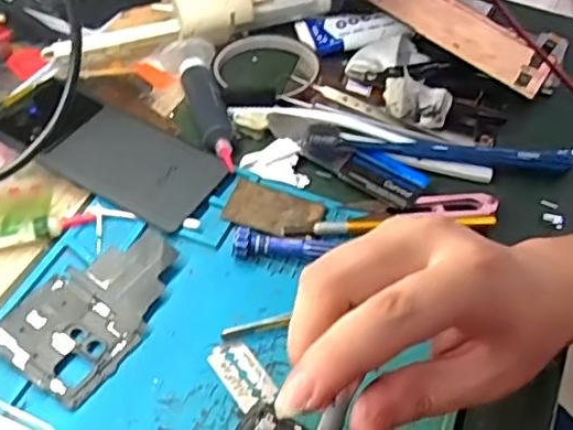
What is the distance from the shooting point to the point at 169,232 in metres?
0.40

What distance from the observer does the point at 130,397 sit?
12.94 inches

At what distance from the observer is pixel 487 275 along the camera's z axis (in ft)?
0.74

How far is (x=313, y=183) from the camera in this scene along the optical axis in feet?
1.44

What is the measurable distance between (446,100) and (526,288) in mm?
252

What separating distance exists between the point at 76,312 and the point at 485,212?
25.7cm

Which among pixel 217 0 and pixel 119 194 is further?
pixel 217 0

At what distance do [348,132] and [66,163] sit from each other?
19.3 centimetres

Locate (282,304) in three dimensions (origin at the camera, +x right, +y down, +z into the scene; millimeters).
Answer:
(-2, 52, 371)

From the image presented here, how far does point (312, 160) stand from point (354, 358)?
0.26 meters

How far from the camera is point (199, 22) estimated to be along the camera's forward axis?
0.50 m

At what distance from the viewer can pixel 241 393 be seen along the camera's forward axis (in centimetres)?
33.4

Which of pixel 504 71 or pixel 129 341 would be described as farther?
pixel 504 71

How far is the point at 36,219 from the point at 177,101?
155mm

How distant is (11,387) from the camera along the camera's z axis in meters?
0.32

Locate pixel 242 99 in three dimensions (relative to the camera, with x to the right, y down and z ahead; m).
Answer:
(-0.032, -0.084, 0.471)

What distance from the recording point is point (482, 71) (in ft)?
1.66

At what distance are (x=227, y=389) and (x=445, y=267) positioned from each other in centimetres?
15.8

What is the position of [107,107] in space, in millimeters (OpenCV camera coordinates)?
(-129, -77, 461)

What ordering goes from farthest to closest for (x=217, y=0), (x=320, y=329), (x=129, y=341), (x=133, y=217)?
(x=217, y=0), (x=133, y=217), (x=129, y=341), (x=320, y=329)

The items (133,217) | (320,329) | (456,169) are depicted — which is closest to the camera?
(320,329)

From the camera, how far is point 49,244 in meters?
0.39

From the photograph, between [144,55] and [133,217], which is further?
[144,55]
